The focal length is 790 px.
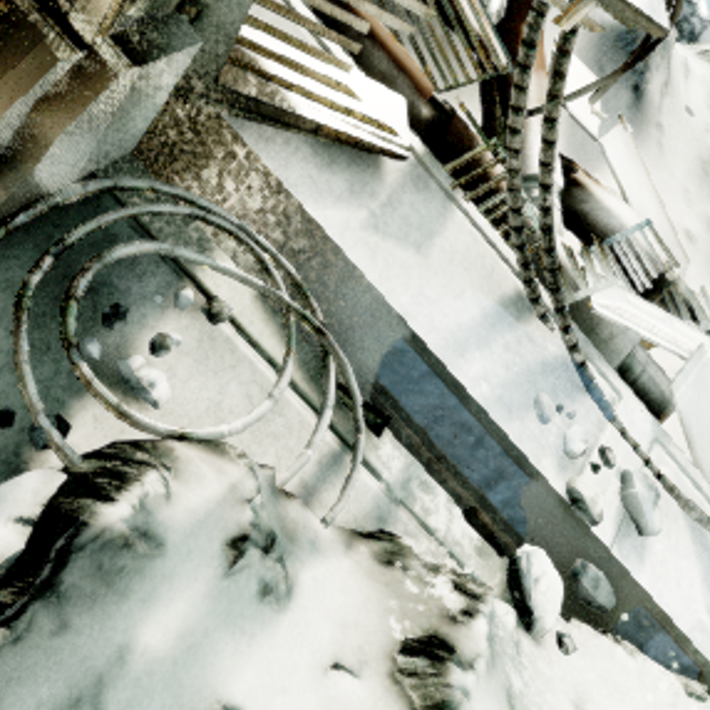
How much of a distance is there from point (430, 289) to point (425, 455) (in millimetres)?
518

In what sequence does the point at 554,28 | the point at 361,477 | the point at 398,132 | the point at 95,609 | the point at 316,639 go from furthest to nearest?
1. the point at 554,28
2. the point at 398,132
3. the point at 361,477
4. the point at 316,639
5. the point at 95,609

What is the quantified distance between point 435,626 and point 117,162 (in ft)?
4.11

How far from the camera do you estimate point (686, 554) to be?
2.49 meters

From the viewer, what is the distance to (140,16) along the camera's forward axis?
154cm

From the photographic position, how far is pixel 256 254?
2.00 metres

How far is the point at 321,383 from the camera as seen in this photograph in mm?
1984

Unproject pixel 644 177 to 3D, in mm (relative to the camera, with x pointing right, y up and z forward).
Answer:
(1389, 851, 3588)

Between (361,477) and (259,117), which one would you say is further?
(259,117)

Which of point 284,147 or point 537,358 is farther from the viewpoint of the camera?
point 537,358

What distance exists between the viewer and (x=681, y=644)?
2.31 meters

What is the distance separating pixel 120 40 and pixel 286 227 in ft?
2.25

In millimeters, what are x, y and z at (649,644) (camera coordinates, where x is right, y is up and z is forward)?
(861, -838, 2239)

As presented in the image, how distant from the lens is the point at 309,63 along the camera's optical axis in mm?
2261

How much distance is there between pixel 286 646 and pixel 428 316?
1.03 m

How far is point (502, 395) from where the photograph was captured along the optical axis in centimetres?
231

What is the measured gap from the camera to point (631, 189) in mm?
3365

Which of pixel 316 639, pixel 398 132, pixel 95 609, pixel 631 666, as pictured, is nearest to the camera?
pixel 95 609

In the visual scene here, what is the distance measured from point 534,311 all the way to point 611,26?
267 cm

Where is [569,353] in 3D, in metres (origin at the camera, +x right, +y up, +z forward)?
(0.70, 0.01, 2.49)

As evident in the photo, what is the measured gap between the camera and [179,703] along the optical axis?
4.70 feet

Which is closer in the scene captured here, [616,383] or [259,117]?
[259,117]

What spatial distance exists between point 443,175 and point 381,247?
1.47 ft
